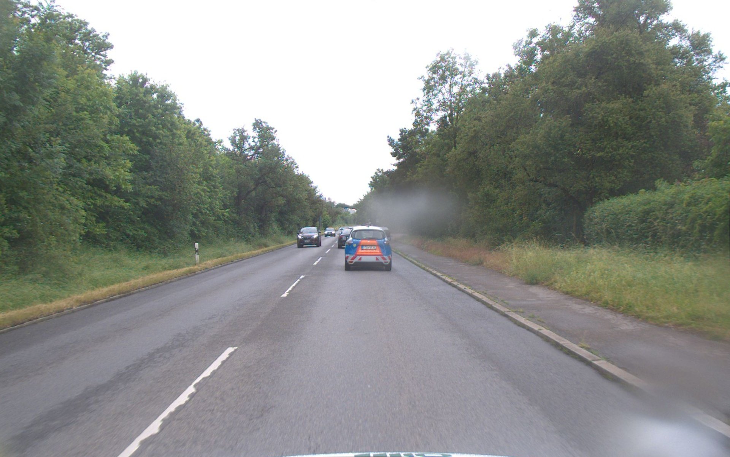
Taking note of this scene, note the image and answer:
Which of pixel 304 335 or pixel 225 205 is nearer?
pixel 304 335

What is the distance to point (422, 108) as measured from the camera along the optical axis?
48836 millimetres

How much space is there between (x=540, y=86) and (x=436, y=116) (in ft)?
89.1

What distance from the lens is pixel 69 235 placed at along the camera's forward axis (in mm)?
18416

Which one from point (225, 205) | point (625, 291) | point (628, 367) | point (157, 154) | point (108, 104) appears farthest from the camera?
point (225, 205)

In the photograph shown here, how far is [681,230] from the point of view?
51.1 feet

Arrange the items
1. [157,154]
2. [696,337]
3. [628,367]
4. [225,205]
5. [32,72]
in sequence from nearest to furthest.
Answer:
[628,367], [696,337], [32,72], [157,154], [225,205]

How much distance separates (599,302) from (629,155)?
37.8 ft

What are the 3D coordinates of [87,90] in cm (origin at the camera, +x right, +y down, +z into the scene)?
(-1194, -541, 2587)

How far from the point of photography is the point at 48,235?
18.0 m

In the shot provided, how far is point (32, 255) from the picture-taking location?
58.2 ft

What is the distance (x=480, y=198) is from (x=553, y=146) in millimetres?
6336

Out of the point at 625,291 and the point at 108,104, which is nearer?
the point at 625,291

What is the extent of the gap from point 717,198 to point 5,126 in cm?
1816

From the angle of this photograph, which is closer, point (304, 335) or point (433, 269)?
point (304, 335)

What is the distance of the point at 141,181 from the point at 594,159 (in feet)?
65.2

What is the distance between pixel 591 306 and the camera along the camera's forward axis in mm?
11147

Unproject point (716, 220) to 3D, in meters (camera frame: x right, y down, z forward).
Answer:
(7.98, -0.09, 14.18)

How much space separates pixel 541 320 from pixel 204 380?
5.69 m

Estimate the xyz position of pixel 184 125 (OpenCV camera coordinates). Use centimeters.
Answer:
(-1263, -642, 4150)

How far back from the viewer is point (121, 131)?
3042 centimetres

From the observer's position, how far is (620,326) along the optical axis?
9.01m

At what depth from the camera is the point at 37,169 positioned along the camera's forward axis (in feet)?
65.1
